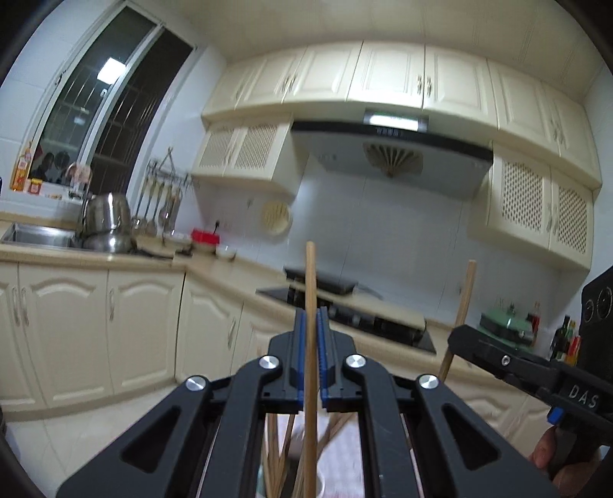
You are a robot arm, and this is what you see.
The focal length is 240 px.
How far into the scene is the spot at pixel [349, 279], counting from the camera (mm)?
The spot at pixel [349, 279] is at a depth of 1341 mm.
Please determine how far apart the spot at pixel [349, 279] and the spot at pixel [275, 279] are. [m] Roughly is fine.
Between the spot at pixel [349, 279] and the spot at pixel [275, 279], the distance is 0.43 m.
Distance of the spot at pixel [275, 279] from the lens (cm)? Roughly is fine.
The spot at pixel [275, 279] sits 138 cm from the camera.
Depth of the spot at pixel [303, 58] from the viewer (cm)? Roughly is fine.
The spot at pixel [303, 58] sits 108 cm from the camera.
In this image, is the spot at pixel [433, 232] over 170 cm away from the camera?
No
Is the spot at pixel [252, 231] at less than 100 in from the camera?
Yes
